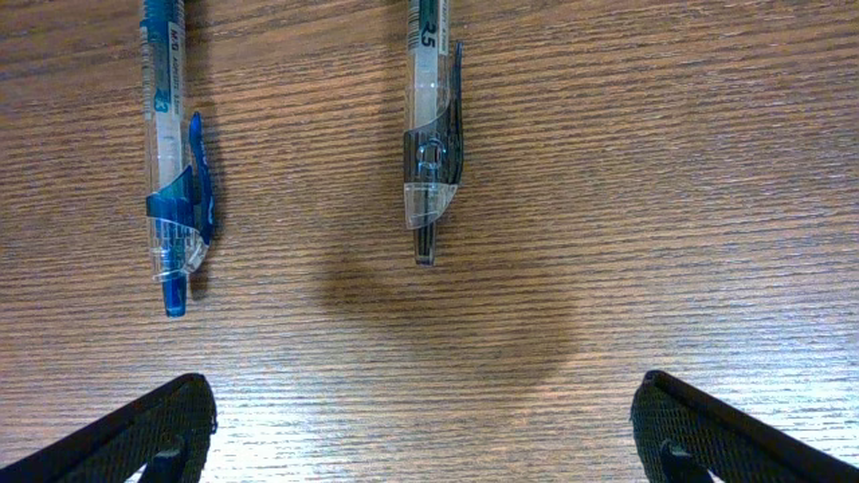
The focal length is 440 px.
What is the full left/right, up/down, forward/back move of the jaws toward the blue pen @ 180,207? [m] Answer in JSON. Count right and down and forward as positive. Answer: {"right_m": -0.066, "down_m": -0.030, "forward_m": 0.037}
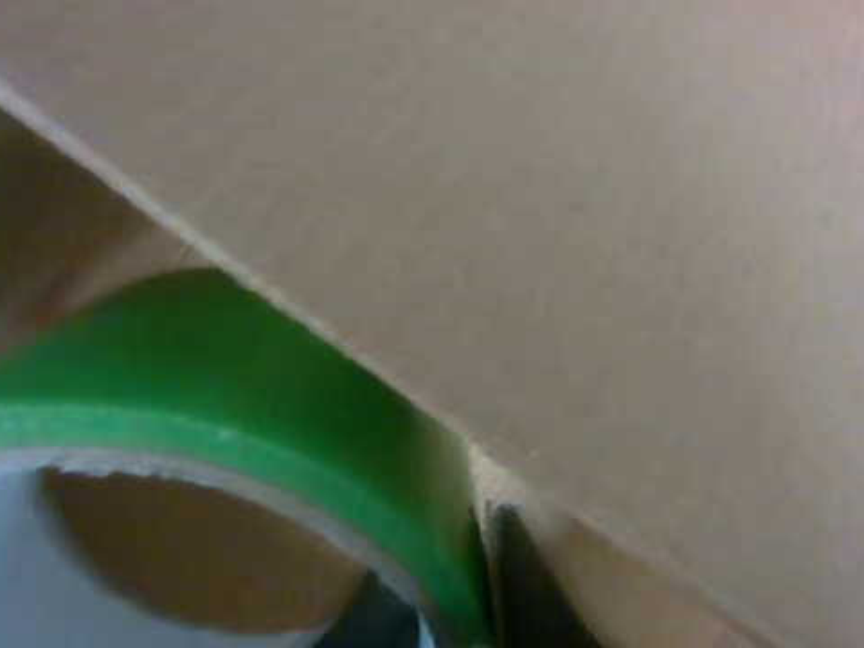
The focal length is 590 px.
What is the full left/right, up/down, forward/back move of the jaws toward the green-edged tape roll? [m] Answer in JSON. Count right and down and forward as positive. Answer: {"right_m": -0.015, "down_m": -0.031, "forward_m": -0.019}
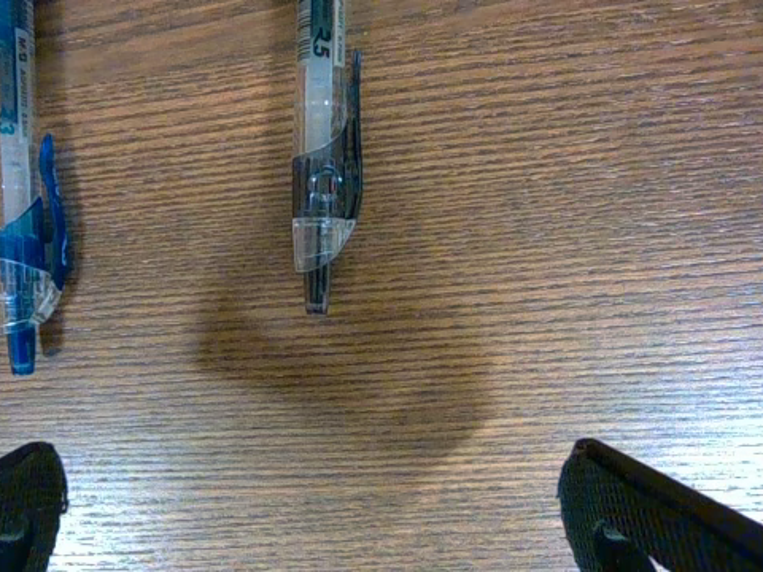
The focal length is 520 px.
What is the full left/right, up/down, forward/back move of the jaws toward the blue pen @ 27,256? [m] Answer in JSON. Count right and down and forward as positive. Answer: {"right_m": -0.066, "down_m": -0.028, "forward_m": 0.036}
